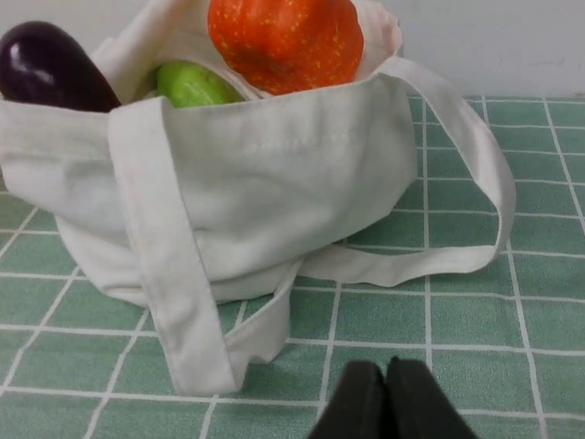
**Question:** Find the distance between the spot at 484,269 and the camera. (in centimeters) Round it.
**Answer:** 38cm

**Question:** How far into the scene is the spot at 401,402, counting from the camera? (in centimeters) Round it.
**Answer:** 10cm

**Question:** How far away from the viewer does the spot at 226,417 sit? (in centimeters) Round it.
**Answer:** 31cm

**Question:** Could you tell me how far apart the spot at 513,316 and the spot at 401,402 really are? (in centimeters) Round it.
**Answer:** 27cm

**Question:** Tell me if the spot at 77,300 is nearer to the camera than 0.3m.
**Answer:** no

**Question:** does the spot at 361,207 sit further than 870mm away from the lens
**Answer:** no

